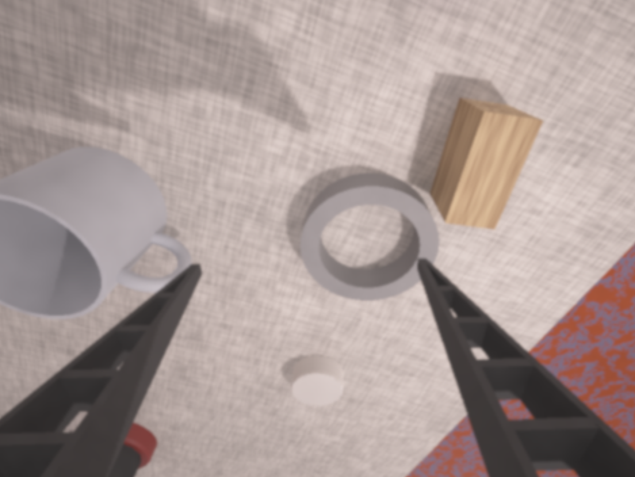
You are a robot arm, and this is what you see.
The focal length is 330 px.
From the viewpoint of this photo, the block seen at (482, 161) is 18 cm away.
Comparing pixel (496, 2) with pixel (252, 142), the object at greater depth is pixel (252, 142).
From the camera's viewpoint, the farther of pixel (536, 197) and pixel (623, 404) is pixel (623, 404).
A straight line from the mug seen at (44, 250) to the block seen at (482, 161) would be 31 cm long.
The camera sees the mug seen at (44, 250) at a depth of 25 cm.
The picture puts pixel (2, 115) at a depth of 23 cm.
